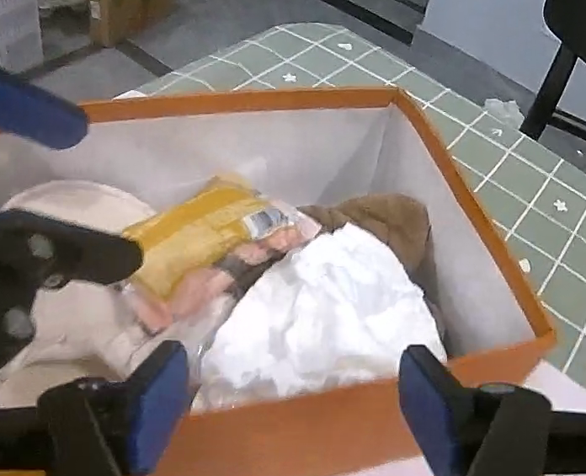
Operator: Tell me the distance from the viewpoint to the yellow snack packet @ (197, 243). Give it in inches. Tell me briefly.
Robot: Relative to the camera, the yellow snack packet @ (197, 243) sits at a depth of 13.6 inches.
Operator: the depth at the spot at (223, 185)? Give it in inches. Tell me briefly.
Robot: From the lens, the spot at (223, 185) is about 15.3 inches away.
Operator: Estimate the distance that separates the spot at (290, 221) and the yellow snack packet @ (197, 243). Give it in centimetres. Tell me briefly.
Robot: Straight-line distance, the spot at (290, 221) to the yellow snack packet @ (197, 243): 6.2 centimetres.
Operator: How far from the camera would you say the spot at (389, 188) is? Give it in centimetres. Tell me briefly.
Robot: The distance from the camera to the spot at (389, 188) is 44.1 centimetres.
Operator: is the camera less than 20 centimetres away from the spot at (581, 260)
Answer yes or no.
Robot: No
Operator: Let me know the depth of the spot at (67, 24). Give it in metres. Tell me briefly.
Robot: Looking through the camera, the spot at (67, 24) is about 1.943 metres away.
